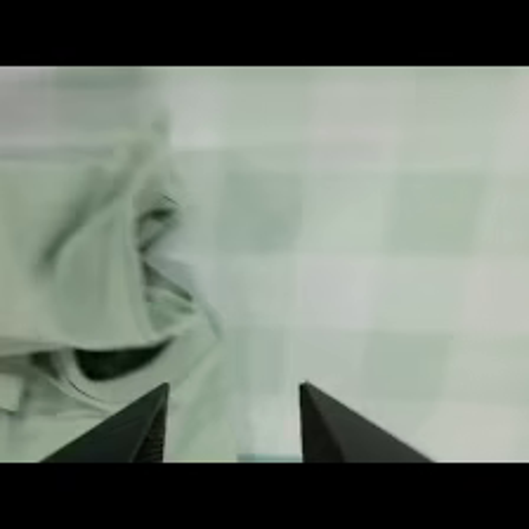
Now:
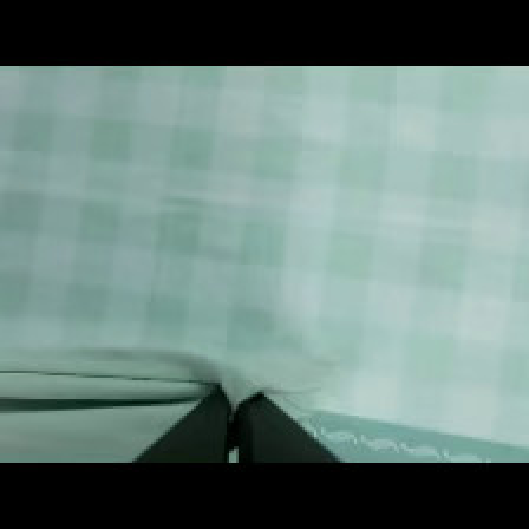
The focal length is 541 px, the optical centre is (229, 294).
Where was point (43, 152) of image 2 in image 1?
out of view
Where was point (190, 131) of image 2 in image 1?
out of view
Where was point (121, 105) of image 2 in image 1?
out of view
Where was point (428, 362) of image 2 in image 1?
[430, 394]
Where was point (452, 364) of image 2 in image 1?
[473, 395]
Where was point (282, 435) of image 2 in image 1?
on the gripper
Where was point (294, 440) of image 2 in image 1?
on the gripper
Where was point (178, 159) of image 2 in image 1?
out of view
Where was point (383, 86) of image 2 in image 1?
out of view
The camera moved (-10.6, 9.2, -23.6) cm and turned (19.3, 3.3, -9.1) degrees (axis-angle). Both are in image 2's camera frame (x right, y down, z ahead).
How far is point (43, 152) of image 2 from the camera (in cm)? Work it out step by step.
Same point in image 1: out of view, so can't triangulate
Depth by eye ≈ 53.5 cm
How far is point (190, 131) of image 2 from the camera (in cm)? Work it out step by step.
Same point in image 1: out of view, so can't triangulate
Depth by eye ≈ 52.2 cm
